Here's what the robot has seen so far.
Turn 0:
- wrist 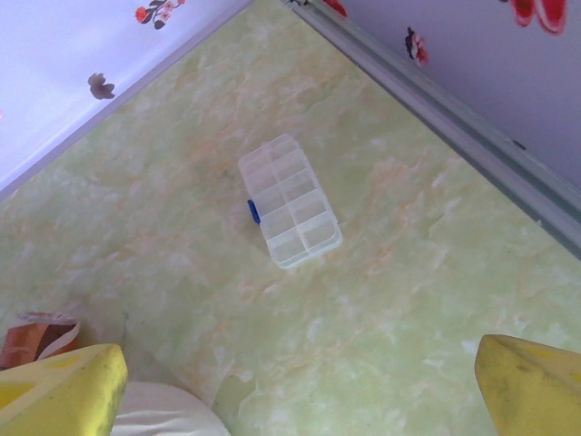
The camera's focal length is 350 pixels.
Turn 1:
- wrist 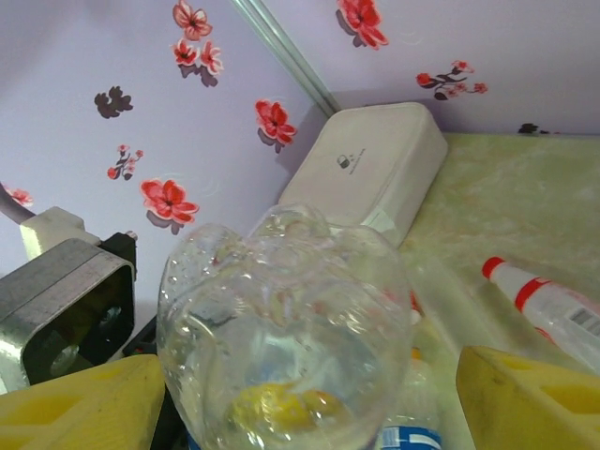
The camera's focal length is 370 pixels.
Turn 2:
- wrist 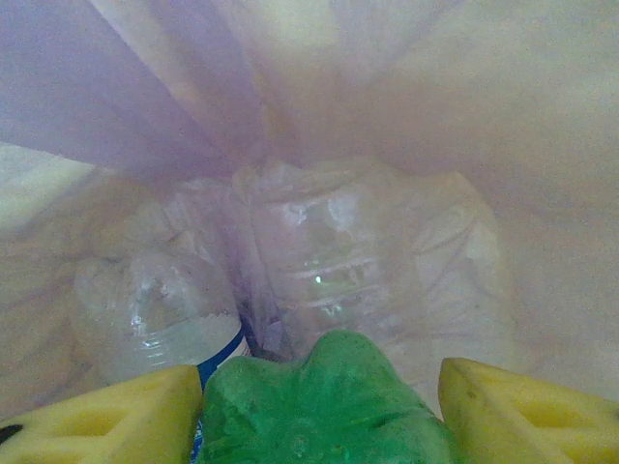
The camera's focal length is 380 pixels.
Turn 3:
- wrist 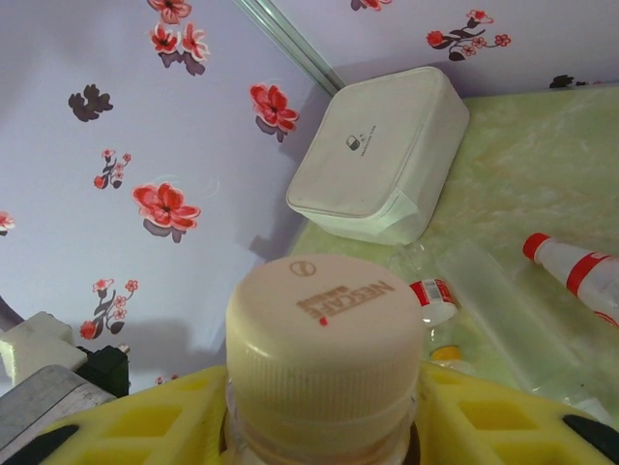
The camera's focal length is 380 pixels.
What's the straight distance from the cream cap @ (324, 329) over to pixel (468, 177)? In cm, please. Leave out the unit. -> 51.8
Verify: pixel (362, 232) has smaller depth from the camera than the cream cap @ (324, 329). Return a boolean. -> false
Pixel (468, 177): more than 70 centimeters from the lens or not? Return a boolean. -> false
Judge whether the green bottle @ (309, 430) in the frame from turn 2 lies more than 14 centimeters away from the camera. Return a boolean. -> false
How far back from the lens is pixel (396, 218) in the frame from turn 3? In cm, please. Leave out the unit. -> 50.3
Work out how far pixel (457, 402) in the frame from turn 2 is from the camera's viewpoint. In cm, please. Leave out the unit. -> 8.2
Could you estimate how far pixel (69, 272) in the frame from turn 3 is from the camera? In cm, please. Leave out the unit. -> 57.7
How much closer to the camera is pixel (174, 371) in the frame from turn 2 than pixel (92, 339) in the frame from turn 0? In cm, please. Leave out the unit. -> 28.7
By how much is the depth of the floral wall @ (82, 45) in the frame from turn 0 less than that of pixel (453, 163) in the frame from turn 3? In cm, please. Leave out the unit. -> 10.4
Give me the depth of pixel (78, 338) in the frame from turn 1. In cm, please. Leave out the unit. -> 11.8
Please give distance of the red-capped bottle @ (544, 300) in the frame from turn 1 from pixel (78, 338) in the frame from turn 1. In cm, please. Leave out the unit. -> 42.0
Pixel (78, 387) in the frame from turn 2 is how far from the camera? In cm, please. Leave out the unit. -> 17.7
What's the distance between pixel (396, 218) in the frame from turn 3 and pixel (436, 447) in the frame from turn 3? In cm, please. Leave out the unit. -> 44.3
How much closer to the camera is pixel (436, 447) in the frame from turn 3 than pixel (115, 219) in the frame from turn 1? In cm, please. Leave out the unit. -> 56.5
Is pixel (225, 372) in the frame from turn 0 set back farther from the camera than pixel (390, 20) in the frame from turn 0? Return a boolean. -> false
